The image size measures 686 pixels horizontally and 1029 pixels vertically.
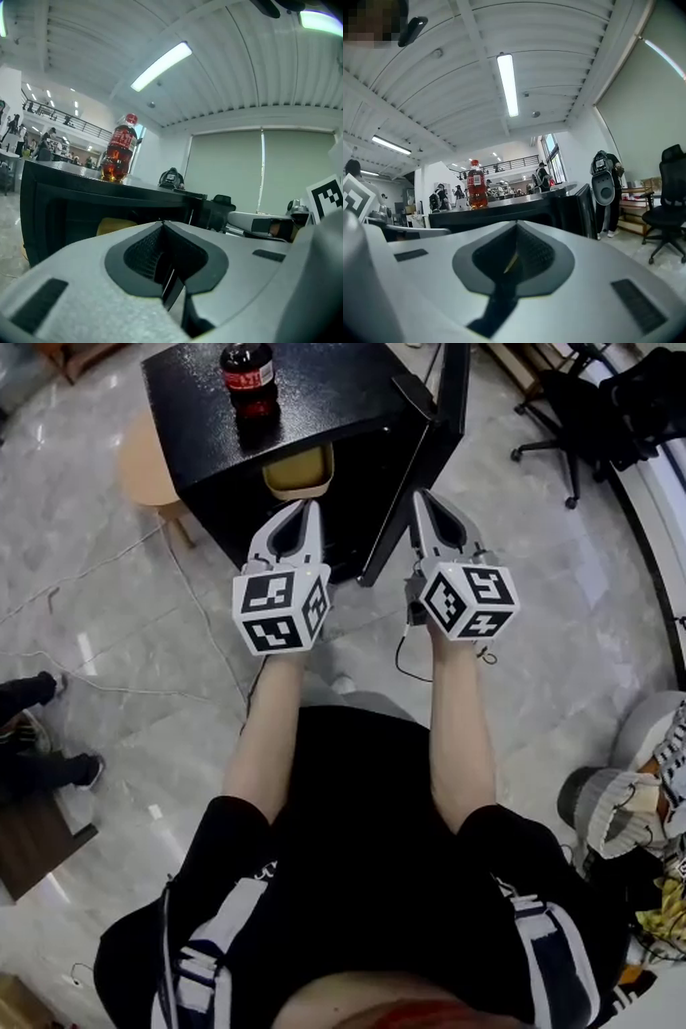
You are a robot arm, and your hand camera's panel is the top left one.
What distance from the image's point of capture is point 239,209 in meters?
1.717

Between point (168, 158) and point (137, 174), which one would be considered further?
point (137, 174)

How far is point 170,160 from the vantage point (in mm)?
2741

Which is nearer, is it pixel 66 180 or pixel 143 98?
pixel 66 180

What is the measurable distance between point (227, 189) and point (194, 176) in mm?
789

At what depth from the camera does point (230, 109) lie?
190.3cm

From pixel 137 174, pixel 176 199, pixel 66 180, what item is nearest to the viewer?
pixel 66 180

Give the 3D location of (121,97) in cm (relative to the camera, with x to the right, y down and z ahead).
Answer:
(-116.3, -183.9, 193.8)

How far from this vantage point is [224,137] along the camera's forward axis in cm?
218.1

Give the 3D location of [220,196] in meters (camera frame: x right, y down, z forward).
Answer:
(0.904, 0.449, 1.794)

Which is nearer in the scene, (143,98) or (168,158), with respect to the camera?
(143,98)

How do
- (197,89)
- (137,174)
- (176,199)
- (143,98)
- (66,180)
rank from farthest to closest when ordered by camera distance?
(137,174)
(143,98)
(197,89)
(176,199)
(66,180)

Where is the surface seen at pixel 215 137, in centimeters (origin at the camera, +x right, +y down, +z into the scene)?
(108.0, -82.0, 230.5)

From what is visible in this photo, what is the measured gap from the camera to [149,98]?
199.3cm

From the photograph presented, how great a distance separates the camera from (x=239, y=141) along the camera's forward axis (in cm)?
196.7

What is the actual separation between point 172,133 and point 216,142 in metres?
1.314

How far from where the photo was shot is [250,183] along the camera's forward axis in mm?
1716

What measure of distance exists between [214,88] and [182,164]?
1768mm

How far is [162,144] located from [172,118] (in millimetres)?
825

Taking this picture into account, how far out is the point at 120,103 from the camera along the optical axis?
206.8 centimetres

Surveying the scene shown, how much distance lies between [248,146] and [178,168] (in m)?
1.661

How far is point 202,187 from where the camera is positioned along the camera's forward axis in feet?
7.346

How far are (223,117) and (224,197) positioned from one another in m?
1.697
